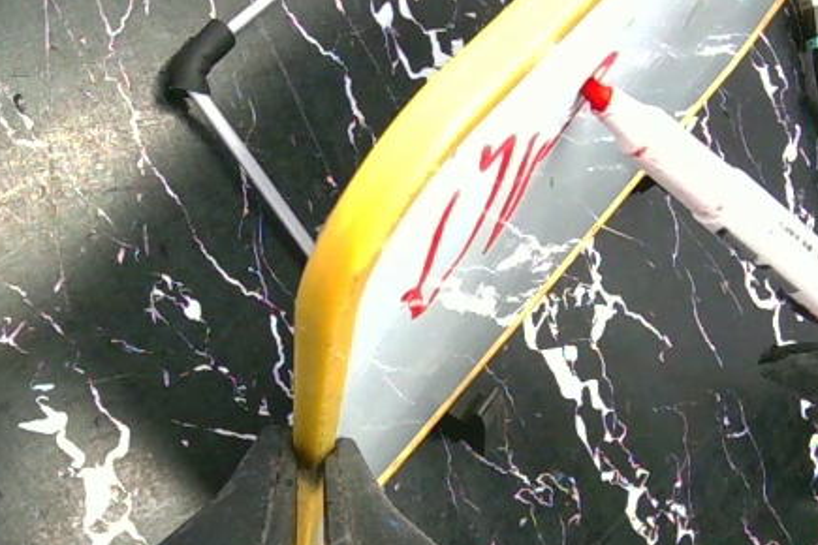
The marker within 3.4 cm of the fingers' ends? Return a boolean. False
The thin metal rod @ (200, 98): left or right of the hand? left
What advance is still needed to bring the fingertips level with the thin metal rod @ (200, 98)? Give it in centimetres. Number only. 14
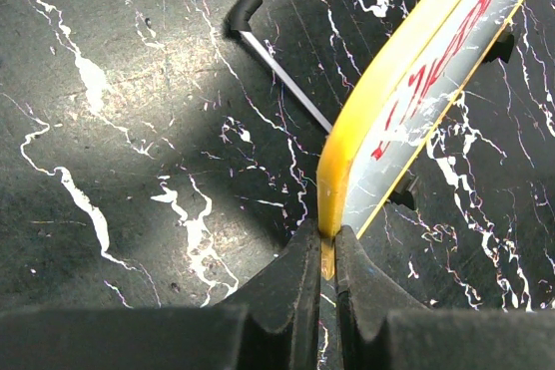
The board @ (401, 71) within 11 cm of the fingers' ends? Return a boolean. True
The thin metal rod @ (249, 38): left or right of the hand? left
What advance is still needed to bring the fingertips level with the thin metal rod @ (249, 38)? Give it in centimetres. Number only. 14
